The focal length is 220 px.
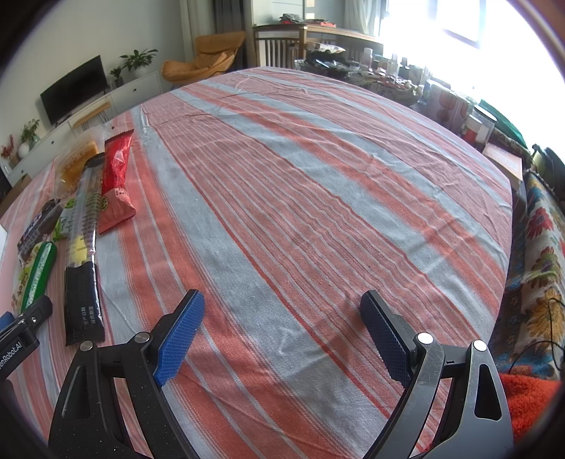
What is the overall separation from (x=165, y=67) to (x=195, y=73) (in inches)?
16.78

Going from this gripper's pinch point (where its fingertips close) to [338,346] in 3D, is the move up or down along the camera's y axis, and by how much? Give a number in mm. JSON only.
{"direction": "down", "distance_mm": 24}

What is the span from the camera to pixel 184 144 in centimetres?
23.0

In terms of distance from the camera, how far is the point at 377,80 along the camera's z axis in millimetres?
484

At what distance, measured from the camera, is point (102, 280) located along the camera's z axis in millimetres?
124

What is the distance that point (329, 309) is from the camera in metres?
0.116

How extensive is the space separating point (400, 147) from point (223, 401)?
29.5 centimetres

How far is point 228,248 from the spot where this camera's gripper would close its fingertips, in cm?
4.6

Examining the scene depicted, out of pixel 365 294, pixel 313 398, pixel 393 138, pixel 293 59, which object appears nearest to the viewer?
pixel 313 398

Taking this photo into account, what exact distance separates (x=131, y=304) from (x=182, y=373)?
0.059 metres

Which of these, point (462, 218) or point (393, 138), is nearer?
point (462, 218)

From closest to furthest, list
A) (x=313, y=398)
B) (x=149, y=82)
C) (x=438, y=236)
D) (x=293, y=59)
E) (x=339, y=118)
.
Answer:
(x=313, y=398)
(x=438, y=236)
(x=339, y=118)
(x=293, y=59)
(x=149, y=82)

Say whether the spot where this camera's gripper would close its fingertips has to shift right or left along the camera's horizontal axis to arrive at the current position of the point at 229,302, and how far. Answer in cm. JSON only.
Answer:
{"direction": "left", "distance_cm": 3.1}

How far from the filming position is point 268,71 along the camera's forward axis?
47.2 cm

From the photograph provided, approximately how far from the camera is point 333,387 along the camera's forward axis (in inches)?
3.52

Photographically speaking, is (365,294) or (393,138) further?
(393,138)

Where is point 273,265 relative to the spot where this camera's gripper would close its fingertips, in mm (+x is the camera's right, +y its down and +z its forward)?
(-5, -17, 5)

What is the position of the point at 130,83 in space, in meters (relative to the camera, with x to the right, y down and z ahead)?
(-1.670, -1.682, 1.533)

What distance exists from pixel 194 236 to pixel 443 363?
159mm

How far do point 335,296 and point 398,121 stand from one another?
0.311 meters

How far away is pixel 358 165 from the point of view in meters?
0.196

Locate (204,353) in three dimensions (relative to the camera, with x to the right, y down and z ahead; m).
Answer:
(-0.041, 0.065, 0.101)

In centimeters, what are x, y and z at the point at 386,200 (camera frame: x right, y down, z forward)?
(9.0, -2.9, 16.7)

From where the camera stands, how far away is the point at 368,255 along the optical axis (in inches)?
5.38

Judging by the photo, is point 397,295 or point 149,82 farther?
point 149,82

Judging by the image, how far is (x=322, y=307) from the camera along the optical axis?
11.7 cm

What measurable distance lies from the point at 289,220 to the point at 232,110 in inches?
9.28
